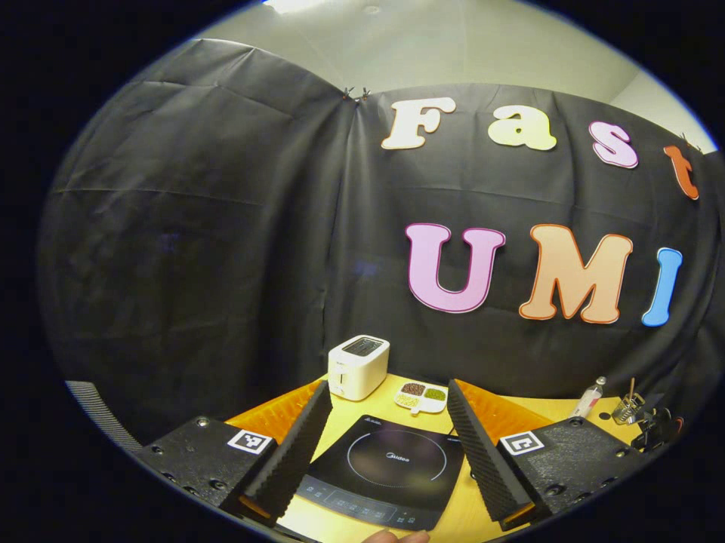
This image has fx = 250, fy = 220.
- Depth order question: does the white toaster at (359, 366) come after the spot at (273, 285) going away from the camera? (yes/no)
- No.
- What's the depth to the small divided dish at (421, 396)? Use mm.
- About 633 mm.
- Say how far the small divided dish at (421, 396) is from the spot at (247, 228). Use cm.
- About 77.1 cm.
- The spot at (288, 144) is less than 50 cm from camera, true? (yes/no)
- No.
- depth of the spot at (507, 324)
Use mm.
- About 599 mm.
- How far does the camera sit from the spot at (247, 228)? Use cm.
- About 63.9 cm.
